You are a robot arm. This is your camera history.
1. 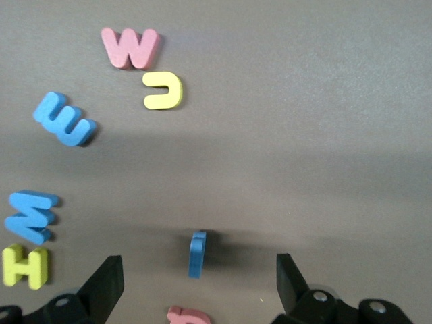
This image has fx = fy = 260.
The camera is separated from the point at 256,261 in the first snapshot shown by nineteen centimetres.
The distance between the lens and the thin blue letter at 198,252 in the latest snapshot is seventeen centimetres.
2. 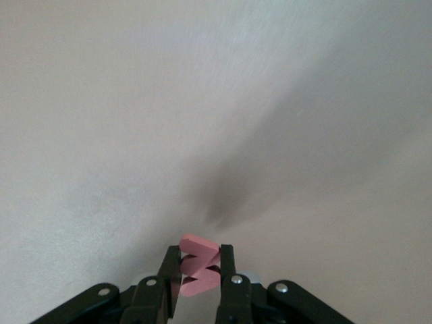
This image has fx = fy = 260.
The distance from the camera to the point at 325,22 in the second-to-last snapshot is sixteen centimetres.
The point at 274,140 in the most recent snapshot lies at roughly twenty centimetres from the camera.
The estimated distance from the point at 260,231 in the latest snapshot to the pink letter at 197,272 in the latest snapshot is eight centimetres.
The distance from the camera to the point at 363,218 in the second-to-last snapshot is eighteen centimetres.
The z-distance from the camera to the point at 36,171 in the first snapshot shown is nineteen centimetres.
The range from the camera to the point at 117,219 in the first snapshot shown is twenty centimetres.
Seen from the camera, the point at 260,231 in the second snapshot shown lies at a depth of twenty-one centimetres.
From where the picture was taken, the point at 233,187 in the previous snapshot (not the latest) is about nineteen centimetres away.
